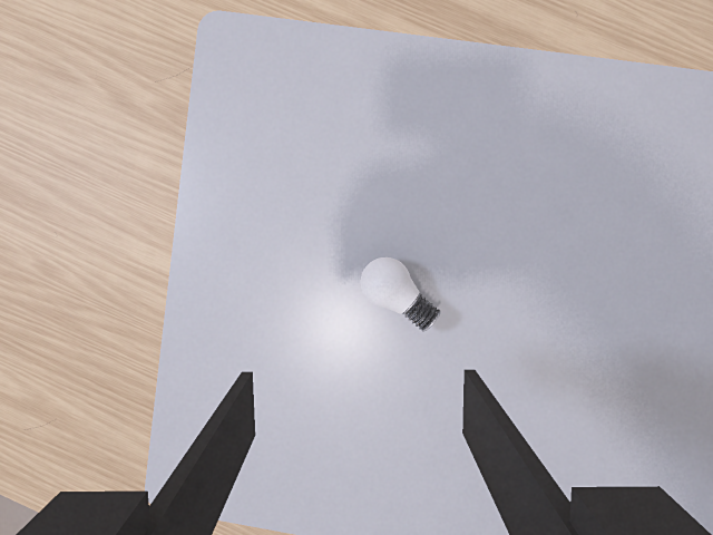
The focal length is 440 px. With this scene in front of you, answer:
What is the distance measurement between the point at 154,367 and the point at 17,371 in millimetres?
94

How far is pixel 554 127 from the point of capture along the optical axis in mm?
262

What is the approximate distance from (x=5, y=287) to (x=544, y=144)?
1.160ft

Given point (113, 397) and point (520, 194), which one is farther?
point (113, 397)

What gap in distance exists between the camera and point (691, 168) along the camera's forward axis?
0.850 ft

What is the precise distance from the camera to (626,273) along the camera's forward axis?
0.265m

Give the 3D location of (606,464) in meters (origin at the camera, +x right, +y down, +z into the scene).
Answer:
(0.154, 0.121, 0.274)

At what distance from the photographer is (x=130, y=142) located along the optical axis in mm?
279

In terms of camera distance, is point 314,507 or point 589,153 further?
point 314,507

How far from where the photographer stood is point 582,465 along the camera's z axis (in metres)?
0.275

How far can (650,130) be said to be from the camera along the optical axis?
259mm

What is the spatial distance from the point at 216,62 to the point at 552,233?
0.229m

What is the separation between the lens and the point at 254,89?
0.272m

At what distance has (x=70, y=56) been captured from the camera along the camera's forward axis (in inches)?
10.93

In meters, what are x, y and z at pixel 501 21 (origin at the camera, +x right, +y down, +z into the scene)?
(0.085, -0.144, 0.260)

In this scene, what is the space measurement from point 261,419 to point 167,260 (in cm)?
11.8

